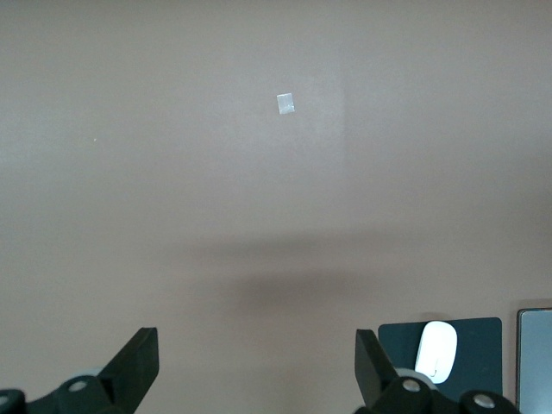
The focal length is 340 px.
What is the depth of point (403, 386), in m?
0.103
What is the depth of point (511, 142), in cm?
51.7
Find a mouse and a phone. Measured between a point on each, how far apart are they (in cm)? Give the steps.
Mouse: pixel (435, 357), depth ~ 55.1 cm
Phone: pixel (533, 398), depth ~ 56.4 cm
Difference in the image plane ~ 18.5 cm
Depth difference = 56.4 - 55.1 = 1.3 cm
Distance = sqrt(difference in the image plane**2 + depth difference**2) = sqrt(18.5**2 + 1.3**2) = 18.5 cm
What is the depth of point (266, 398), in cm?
60.2
